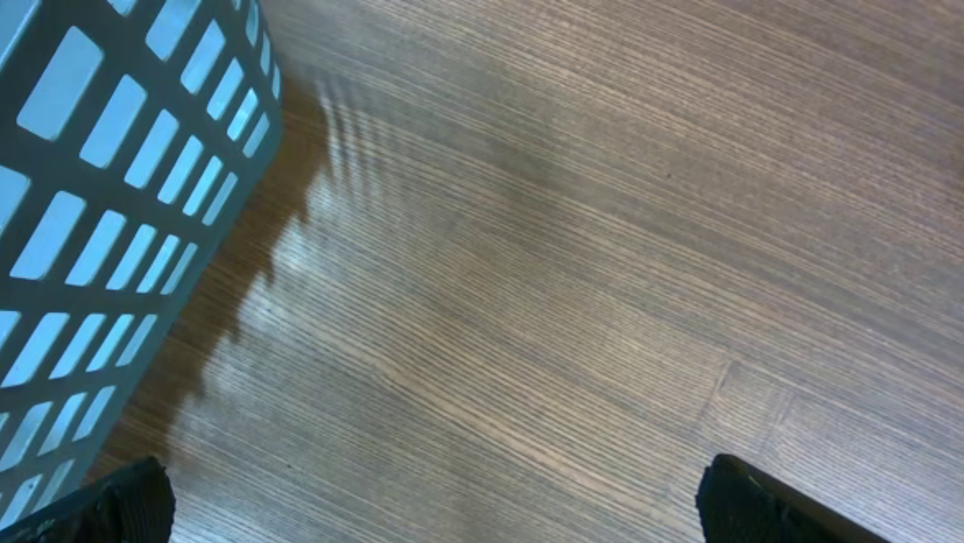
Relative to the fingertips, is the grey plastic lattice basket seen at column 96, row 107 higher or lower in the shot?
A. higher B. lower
A.
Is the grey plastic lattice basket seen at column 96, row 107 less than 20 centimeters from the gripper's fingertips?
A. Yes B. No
A.
